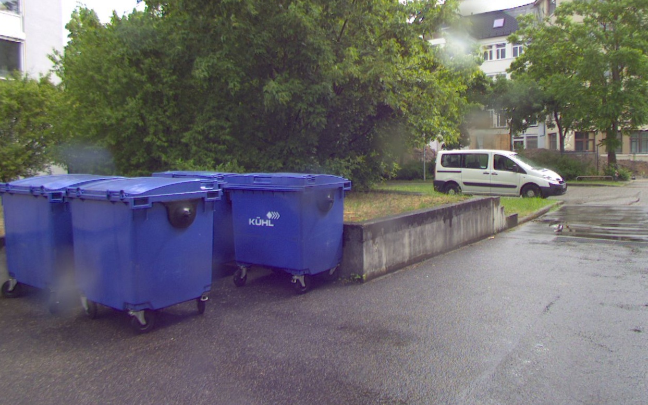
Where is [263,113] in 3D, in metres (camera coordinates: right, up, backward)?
(-1.24, 1.74, -10.52)

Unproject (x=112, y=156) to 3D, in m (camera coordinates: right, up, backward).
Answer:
(-4.49, 0.96, -10.99)

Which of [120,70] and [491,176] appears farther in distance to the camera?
[491,176]

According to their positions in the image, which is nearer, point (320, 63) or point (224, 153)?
point (320, 63)

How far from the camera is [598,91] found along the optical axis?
116ft

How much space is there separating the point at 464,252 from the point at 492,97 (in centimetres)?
2796

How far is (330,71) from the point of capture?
8.80 meters

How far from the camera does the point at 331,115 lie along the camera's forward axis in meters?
11.6

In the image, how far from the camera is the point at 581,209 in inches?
610

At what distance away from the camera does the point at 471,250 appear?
8697 millimetres

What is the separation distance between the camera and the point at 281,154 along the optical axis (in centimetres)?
1065

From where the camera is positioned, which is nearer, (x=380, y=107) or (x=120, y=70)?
(x=120, y=70)

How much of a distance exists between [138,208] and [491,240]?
734 centimetres

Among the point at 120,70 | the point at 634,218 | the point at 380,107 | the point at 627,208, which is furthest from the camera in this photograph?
the point at 627,208

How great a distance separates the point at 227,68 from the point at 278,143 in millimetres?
1987

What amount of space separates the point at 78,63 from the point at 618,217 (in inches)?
529

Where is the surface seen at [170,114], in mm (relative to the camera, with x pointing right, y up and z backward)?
(-3390, 1864, -11330)

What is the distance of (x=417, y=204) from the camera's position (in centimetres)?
882

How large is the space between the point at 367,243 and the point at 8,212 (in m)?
4.08

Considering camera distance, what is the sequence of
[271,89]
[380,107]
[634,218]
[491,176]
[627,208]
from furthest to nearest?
[491,176] → [627,208] → [634,218] → [380,107] → [271,89]

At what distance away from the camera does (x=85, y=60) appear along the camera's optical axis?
438 inches

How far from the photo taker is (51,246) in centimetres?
518

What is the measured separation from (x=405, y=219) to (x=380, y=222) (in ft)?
2.34
